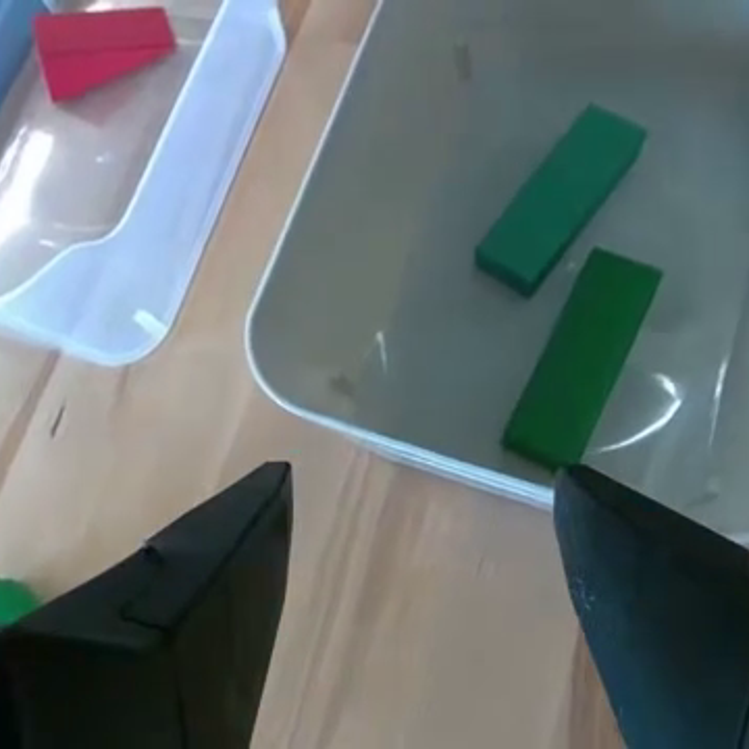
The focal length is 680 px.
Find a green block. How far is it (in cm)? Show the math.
Position in the image: (579, 175)
Edges: (497, 278), (621, 119)
Apparent size = √((621 - 497)² + (278 - 119)²) = 202 px
Real size ≈ 7.5 cm
Depth = focal length × real size / apparent size = 680 × 7.5 / 202 = 25.2 cm
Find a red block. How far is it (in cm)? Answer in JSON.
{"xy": [92, 44], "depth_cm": 31.0}
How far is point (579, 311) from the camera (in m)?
0.229
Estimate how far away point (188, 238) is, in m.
0.271
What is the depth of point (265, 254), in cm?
27.6
